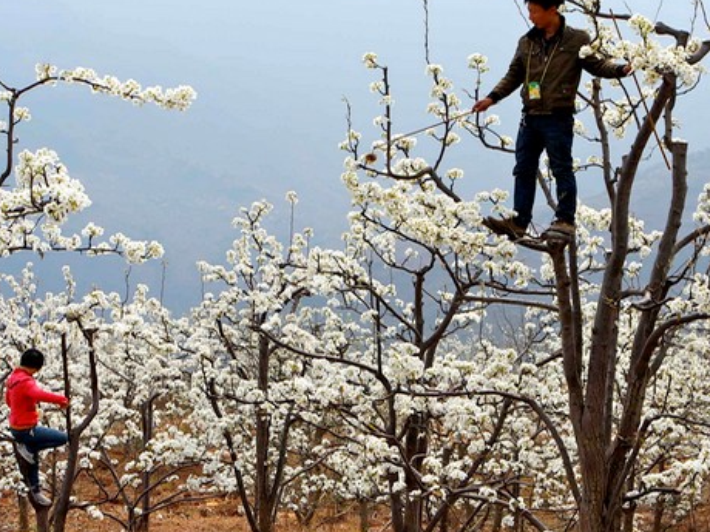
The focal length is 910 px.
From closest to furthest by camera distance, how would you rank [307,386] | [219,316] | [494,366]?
[494,366] < [307,386] < [219,316]

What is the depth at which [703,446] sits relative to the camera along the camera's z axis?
13.0 meters

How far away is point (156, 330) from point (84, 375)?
28.7ft

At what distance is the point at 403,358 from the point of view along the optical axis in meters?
10.7

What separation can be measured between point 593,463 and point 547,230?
2403 mm

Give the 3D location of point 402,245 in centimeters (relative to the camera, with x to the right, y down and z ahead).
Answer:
(71, -32, 1427)

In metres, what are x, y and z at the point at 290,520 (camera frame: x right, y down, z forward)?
(-2.04, 7.95, 28.53)

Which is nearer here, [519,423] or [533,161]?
[533,161]

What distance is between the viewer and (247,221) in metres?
17.4

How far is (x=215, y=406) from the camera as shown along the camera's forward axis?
1690cm

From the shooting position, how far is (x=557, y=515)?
2458cm

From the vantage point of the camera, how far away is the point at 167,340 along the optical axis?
15984 mm

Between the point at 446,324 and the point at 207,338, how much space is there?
6.32m

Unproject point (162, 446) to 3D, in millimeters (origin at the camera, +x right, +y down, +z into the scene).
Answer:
(-3567, 3340, 16654)

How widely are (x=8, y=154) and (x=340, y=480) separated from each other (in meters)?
12.5

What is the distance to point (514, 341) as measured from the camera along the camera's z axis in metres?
24.3

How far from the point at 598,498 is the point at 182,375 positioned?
38.4ft

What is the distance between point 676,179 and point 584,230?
9.37 feet

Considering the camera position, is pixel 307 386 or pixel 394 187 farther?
pixel 307 386

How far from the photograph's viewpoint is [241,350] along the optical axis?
18.0 m

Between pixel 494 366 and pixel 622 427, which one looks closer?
pixel 622 427

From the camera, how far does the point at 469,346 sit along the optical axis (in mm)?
24205

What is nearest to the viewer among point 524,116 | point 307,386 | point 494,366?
point 524,116
